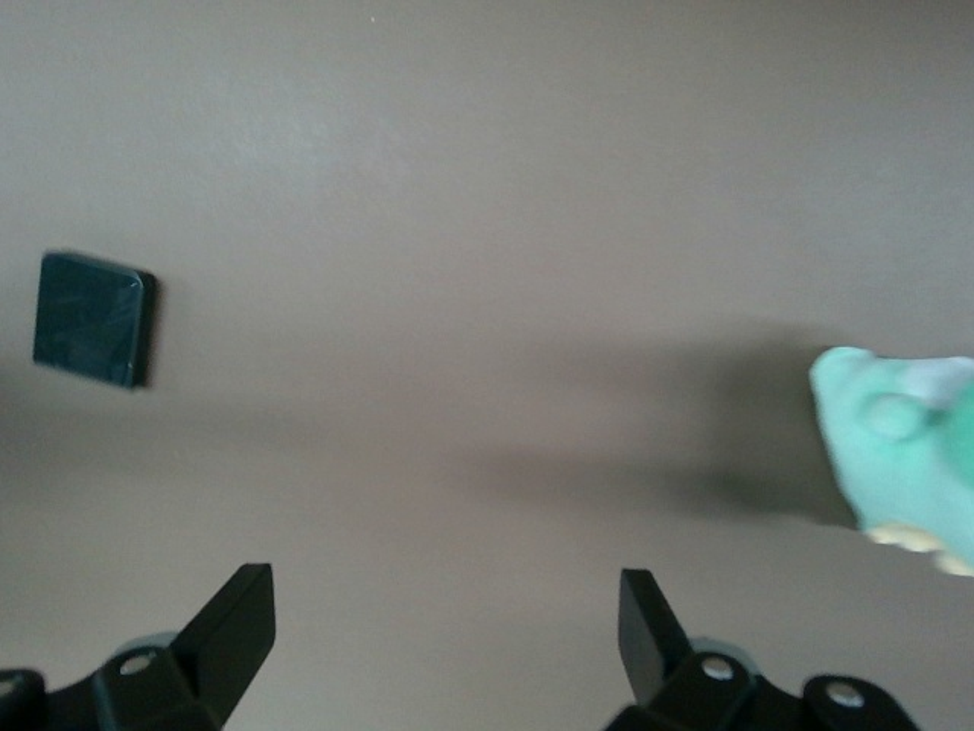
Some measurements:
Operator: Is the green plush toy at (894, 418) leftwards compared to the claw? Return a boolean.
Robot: false
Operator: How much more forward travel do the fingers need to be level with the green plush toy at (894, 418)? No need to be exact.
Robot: Something like 0.15 m.
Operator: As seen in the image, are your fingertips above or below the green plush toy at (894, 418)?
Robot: In the image, the fingertips are below the green plush toy at (894, 418).
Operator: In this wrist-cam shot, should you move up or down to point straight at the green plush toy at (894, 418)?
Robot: Head up to aim at the green plush toy at (894, 418).
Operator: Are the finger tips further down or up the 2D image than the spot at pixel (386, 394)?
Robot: In the 2D image, the finger tips appear further down.
